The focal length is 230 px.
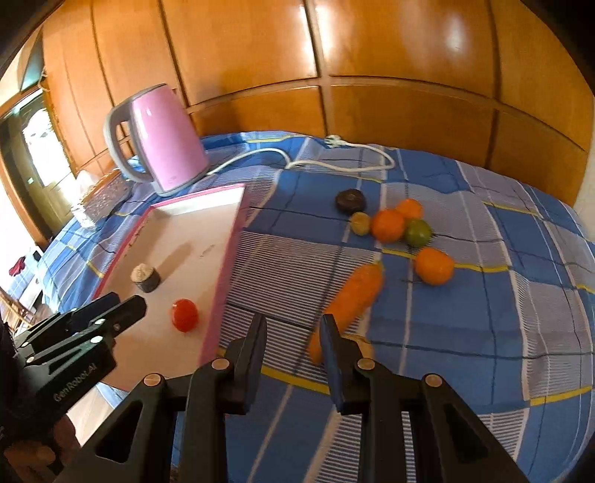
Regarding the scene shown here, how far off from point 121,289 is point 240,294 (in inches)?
7.12

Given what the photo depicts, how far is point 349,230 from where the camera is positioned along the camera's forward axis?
0.870 feet

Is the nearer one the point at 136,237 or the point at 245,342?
the point at 245,342

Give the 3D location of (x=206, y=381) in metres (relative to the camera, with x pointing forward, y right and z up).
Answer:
(0.065, -0.029, -0.041)

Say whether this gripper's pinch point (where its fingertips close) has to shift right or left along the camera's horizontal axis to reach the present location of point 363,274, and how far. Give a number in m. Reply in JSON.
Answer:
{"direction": "right", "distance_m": 0.058}

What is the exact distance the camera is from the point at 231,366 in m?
0.074

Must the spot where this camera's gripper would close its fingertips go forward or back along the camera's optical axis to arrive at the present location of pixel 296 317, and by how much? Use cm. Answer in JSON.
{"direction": "forward", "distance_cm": 6.4}

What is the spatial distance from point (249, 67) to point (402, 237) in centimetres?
48.5

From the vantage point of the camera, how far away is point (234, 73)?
39.1 cm

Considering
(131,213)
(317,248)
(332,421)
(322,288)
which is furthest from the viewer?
(131,213)

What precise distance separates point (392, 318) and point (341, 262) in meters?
0.079

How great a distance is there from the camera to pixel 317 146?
43.7 centimetres

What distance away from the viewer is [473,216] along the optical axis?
0.240m

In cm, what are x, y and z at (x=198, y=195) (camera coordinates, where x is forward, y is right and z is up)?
(32.8, -14.8, 10.1)

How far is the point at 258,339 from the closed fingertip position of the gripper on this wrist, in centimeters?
3.6

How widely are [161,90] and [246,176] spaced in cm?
26.1

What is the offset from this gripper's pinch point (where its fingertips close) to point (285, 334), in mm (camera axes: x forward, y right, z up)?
(53, -7, -26)

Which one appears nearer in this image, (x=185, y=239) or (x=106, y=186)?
(x=185, y=239)

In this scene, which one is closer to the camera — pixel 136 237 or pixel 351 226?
pixel 351 226

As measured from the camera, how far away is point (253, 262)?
0.249 meters

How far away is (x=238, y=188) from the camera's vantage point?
31.3cm

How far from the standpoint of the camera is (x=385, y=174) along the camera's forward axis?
1.073ft

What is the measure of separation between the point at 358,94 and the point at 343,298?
1.387 feet

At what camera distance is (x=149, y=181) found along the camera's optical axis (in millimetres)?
385

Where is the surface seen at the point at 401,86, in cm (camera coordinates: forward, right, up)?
(31.4, 21.5, 34.2)

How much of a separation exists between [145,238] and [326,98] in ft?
1.458

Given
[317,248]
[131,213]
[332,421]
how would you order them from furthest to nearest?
[131,213]
[317,248]
[332,421]
